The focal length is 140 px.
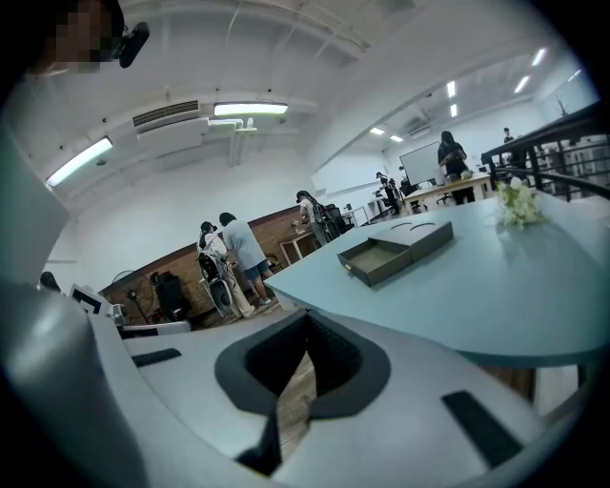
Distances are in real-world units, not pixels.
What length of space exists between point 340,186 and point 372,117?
2.409 m

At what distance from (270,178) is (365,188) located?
3589mm

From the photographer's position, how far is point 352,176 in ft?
15.169

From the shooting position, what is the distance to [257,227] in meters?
3.113

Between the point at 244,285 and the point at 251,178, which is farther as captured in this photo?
the point at 251,178

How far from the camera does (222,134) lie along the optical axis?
223.3cm

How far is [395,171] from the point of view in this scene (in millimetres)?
4964

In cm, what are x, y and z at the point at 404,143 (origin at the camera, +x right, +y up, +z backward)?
(400.6, 399.2, -458.1)

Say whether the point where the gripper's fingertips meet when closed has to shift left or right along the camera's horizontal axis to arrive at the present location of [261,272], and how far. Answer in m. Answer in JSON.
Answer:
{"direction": "left", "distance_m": 0.704}

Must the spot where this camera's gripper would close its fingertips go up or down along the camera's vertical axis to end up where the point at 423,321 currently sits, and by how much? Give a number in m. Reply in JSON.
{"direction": "down", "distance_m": 0.069}

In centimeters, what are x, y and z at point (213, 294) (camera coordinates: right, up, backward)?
(-137.9, -79.4, -185.8)

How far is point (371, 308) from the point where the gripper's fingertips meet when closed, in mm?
209

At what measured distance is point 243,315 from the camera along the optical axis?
6.223 feet

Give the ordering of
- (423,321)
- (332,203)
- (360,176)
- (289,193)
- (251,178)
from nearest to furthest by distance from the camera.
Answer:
(423,321), (251,178), (289,193), (332,203), (360,176)

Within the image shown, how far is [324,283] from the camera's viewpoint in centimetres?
43.8

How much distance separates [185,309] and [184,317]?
0.150 m

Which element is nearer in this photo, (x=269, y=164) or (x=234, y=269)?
(x=234, y=269)

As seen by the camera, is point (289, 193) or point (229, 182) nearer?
point (229, 182)

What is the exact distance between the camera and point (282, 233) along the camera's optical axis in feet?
11.194

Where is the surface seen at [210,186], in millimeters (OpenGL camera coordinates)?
(-2008, 1130, -2569)

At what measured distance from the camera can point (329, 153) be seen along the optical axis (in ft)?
9.810

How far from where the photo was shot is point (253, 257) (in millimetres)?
2041

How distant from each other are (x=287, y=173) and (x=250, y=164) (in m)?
0.944

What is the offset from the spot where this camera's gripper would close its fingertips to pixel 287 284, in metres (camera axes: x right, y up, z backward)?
(-0.070, -0.120, -0.446)

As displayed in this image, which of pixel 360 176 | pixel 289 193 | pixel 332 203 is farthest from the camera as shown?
pixel 360 176

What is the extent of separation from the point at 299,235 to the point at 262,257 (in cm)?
101.8

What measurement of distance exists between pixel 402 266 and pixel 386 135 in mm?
6388
